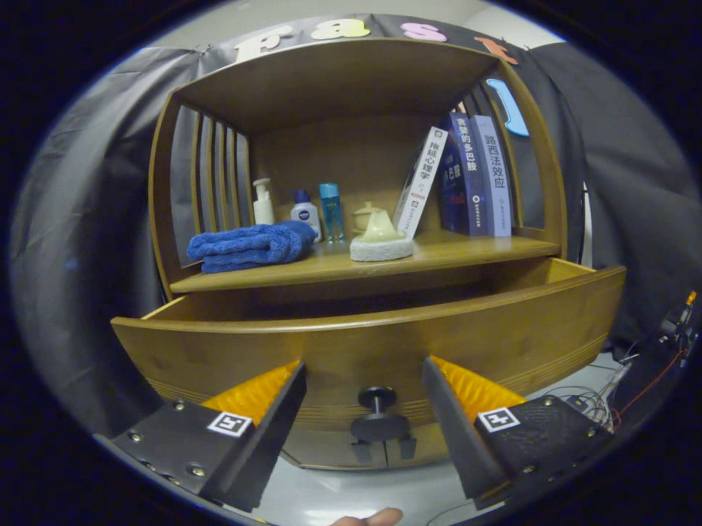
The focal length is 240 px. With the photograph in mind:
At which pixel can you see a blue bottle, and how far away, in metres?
[330,210], 0.493 metres

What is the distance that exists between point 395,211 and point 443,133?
0.819 feet

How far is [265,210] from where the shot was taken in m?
0.503

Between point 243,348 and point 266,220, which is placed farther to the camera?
point 266,220

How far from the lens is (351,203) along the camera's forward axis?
0.573 metres

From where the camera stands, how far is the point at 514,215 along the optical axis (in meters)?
0.324

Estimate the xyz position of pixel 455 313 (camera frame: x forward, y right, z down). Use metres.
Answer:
(0.135, 0.065, 0.036)

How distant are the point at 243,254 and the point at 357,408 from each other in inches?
10.01

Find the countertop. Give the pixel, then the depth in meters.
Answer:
(463,256), 0.240 meters

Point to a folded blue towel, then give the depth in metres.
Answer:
(252, 245), 0.296 metres

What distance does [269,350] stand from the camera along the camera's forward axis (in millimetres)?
143

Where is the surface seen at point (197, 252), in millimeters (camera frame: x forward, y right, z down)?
(300, -227, -20)

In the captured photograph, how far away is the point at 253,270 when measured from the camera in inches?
11.75

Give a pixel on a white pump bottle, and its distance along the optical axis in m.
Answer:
[263,202], 0.499 m

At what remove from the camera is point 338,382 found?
14.4cm

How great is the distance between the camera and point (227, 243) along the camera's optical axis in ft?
0.977

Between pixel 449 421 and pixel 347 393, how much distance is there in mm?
87

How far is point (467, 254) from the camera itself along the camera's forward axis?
24.2cm

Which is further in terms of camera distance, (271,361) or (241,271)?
(241,271)

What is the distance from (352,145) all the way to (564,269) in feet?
1.795

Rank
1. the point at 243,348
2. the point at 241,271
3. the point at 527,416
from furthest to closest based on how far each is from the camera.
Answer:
the point at 241,271, the point at 243,348, the point at 527,416
